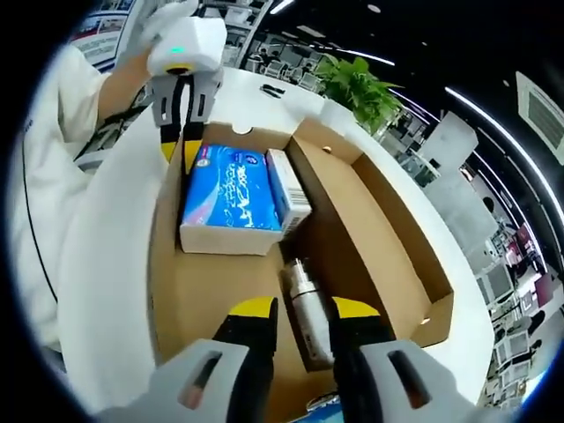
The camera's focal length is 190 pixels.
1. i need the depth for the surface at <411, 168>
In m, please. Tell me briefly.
Around 3.555 metres.
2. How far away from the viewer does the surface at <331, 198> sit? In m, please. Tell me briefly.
Approximately 0.189 metres.
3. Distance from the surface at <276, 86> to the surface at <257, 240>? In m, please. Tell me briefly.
Around 1.163 metres.
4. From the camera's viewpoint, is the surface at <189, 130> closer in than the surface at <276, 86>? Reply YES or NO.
YES
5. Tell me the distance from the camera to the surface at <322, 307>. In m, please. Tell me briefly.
I'd estimate 0.166 metres.
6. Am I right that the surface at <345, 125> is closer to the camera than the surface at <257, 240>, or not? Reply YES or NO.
NO
